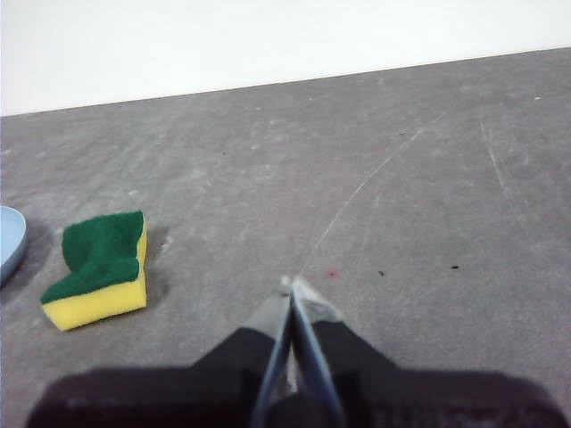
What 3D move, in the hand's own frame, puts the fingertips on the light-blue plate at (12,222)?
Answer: left: 0.275 metres, then down: 0.080 metres, then forward: 0.253 metres
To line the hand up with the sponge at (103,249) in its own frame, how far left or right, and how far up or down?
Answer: left: 0.148 metres, then down: 0.069 metres
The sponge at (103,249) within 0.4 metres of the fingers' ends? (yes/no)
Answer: yes
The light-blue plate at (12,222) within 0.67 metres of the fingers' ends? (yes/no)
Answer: yes
